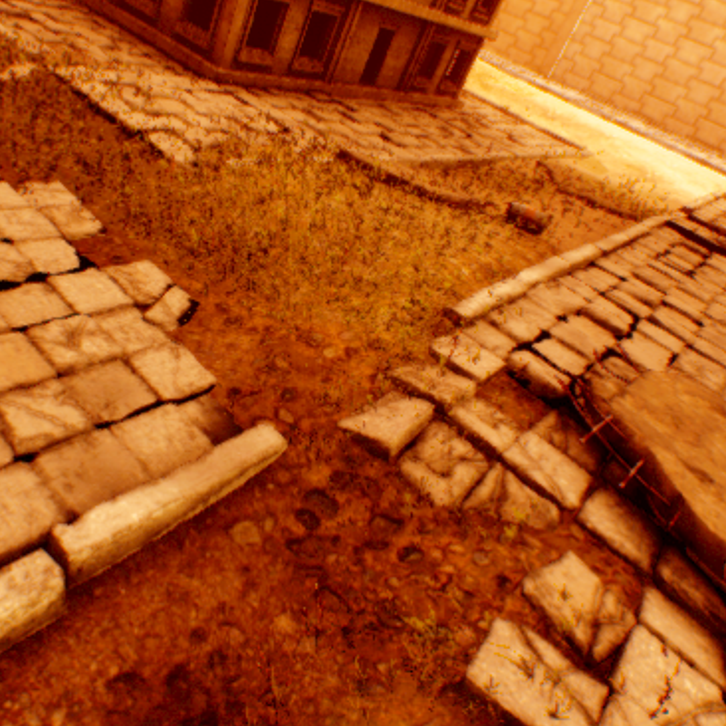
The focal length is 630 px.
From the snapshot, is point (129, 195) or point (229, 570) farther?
point (129, 195)

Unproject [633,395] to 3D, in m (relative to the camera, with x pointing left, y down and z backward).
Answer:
(-3.28, 0.36, -8.28)

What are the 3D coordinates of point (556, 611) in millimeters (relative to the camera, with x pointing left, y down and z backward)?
(-1569, 2043, -5690)

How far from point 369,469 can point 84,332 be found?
3522 mm

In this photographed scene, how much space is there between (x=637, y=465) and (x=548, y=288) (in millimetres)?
5055

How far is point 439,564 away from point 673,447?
327 centimetres

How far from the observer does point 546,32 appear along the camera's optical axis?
4857 cm

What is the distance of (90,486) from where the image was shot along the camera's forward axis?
5434 mm

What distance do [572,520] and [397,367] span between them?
252 centimetres

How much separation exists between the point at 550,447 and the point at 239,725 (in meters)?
4.55

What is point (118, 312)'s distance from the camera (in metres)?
7.56

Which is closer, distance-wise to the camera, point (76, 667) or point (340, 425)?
point (76, 667)

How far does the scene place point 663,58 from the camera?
45245mm

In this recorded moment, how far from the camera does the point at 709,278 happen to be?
56.8 ft

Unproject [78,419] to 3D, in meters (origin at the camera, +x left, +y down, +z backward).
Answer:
(2.73, 0.53, -5.86)

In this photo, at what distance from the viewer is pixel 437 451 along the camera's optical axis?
7.05 m

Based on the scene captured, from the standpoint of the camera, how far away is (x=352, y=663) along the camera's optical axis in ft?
17.0

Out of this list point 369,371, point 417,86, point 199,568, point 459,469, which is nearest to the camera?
point 199,568

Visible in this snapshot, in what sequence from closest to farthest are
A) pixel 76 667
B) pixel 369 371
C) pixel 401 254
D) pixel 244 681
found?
pixel 76 667, pixel 244 681, pixel 369 371, pixel 401 254

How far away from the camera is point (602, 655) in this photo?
5.52 metres

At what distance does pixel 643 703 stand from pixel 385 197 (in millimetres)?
9244

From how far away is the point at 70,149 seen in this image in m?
10.5

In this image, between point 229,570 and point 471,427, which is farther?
point 471,427
